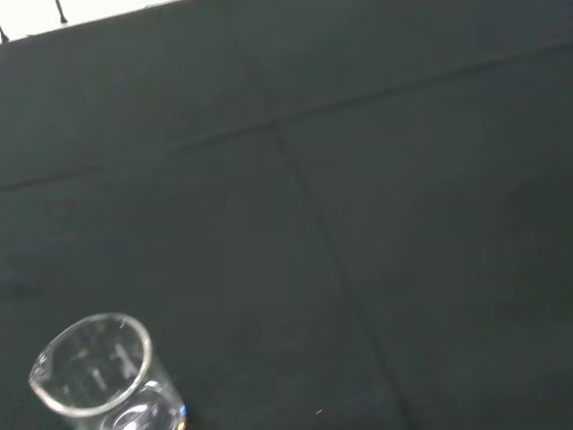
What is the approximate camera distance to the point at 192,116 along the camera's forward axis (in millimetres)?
681

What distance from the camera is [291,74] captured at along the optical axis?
2.357 feet

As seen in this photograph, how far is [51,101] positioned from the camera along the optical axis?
732 mm

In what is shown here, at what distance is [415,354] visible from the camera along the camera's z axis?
1.452 ft

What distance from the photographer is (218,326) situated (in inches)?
18.85

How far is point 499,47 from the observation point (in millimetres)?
711

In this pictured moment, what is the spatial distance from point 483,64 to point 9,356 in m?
0.572

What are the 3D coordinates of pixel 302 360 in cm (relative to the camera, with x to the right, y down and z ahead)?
(1.2, 11.0, 44.9)

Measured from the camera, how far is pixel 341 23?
2.583 feet

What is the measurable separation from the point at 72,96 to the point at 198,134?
0.190 metres

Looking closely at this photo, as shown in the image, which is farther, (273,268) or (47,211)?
(47,211)

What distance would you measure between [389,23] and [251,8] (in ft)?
0.653

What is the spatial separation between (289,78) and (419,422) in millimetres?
443

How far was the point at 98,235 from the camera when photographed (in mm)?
565

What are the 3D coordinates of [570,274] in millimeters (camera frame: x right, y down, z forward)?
(228, 48, 478)

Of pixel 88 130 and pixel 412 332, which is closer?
pixel 412 332

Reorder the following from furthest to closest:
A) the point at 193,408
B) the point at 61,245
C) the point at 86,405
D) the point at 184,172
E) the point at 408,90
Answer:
the point at 408,90
the point at 184,172
the point at 61,245
the point at 193,408
the point at 86,405

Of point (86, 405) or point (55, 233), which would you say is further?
point (55, 233)

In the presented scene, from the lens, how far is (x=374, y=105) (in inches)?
25.95

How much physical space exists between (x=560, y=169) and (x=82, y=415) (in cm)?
46.1

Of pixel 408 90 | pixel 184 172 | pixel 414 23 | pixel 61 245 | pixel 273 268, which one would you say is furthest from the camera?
pixel 414 23

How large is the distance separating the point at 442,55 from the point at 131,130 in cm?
37.3

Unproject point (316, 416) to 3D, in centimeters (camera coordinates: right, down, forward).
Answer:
(2.1, 14.2, 41.7)
